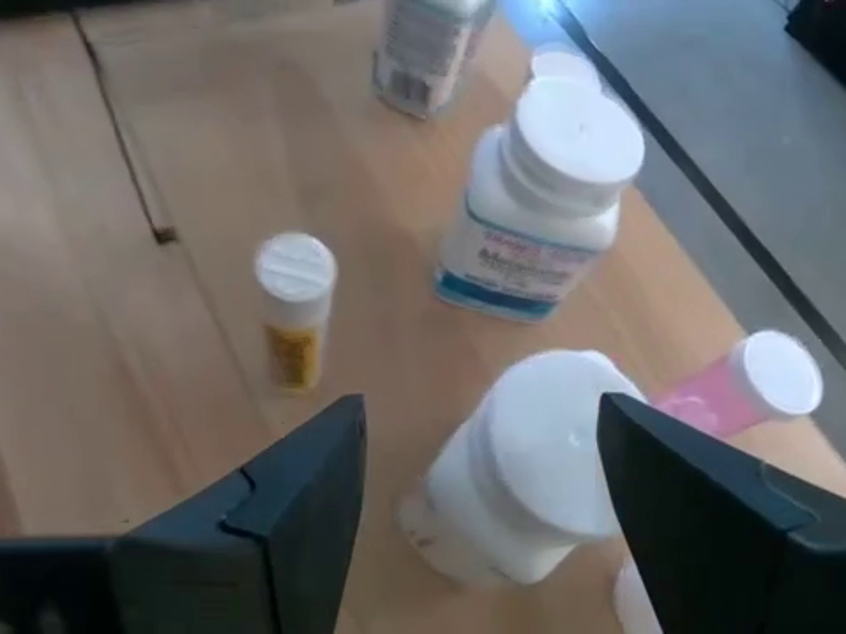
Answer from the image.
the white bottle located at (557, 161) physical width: 4.5 cm
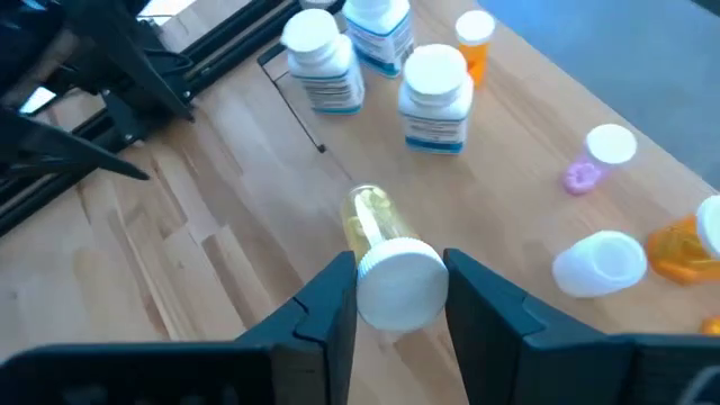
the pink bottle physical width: 2.3 cm
